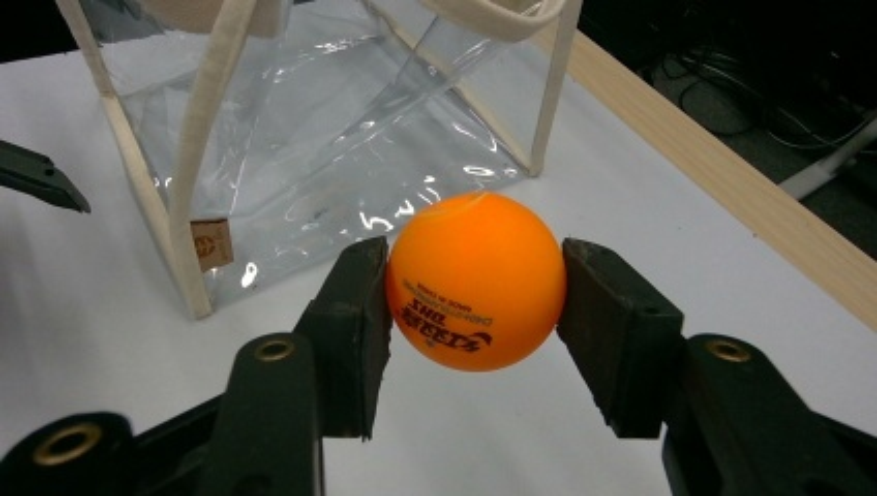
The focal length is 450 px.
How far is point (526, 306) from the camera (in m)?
0.07
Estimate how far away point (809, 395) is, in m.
0.26
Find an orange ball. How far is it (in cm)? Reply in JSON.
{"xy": [476, 282], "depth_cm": 7.3}
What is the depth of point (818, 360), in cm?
27.6
